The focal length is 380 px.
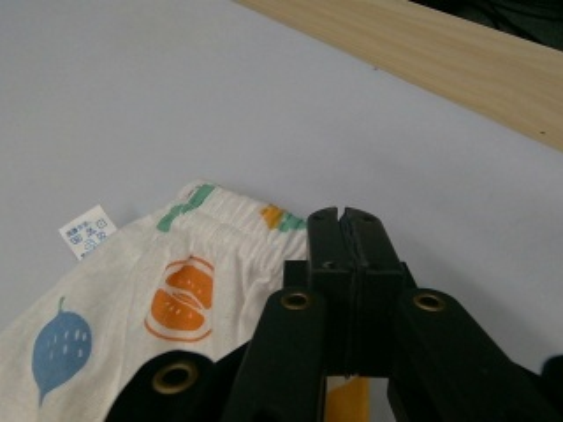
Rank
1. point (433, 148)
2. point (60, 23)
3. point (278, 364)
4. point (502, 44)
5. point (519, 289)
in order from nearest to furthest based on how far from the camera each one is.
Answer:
1. point (278, 364)
2. point (519, 289)
3. point (433, 148)
4. point (502, 44)
5. point (60, 23)

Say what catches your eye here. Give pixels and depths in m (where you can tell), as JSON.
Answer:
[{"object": "white label", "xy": [90, 231], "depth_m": 0.195}, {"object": "elastic waistband", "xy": [220, 211]}, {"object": "bare wooden strip", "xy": [500, 72], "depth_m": 0.232}]

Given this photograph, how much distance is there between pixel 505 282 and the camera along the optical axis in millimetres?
140

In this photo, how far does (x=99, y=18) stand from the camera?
33.0cm

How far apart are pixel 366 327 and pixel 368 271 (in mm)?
12

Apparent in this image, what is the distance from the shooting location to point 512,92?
0.726ft

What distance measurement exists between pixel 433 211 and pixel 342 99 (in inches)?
3.45

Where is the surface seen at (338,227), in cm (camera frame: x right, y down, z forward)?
(1.5, 0.4, 10.1)

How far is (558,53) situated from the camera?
231mm

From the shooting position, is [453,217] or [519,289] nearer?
[519,289]

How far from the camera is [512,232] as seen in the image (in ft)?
0.491

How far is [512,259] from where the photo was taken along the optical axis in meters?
0.144

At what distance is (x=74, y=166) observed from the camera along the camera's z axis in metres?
0.228

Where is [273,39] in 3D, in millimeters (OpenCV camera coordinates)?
(-5, -117, 261)

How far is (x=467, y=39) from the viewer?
10.04 inches

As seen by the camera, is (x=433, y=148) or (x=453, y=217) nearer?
(x=453, y=217)

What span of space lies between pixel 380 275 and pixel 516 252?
10.0 cm
